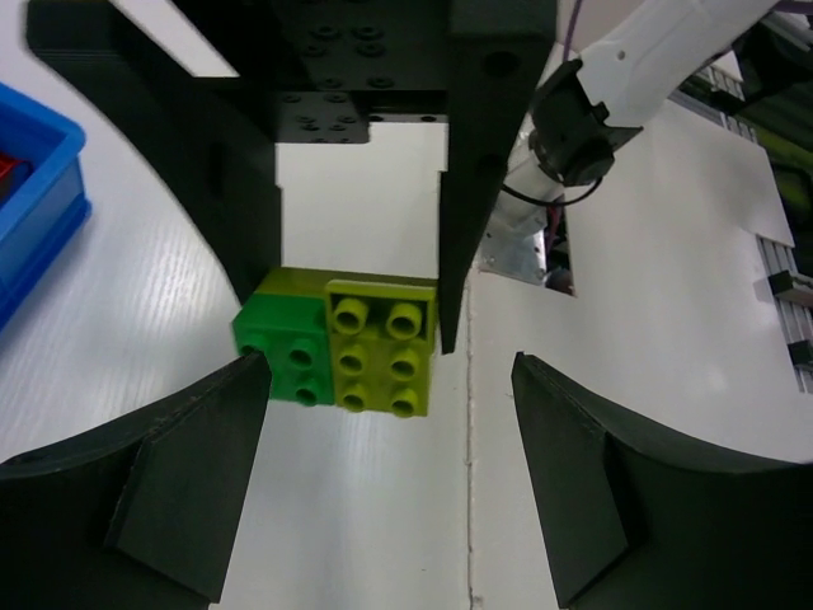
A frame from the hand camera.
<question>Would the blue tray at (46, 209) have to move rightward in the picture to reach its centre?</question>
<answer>yes</answer>
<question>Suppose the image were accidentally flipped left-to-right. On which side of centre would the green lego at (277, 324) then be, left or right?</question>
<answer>right</answer>
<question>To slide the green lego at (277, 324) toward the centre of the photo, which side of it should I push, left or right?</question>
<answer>left</answer>
